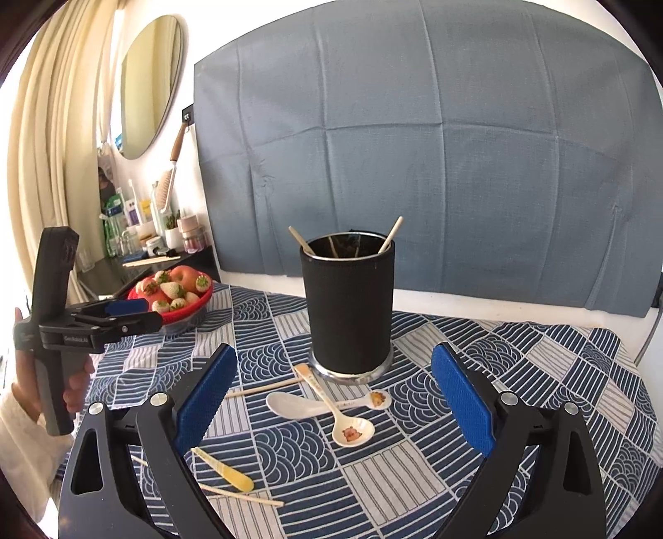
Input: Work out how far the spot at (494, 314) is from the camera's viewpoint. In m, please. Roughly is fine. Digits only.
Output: 0.38
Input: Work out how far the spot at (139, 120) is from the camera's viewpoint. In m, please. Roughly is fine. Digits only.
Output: 0.59
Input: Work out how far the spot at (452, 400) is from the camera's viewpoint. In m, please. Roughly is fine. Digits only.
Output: 0.08
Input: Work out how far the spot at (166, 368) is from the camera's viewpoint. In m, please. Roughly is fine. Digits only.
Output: 0.32
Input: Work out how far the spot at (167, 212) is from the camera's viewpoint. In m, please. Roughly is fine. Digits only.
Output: 0.66
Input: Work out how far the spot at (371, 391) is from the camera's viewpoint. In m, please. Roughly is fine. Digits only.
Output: 0.28
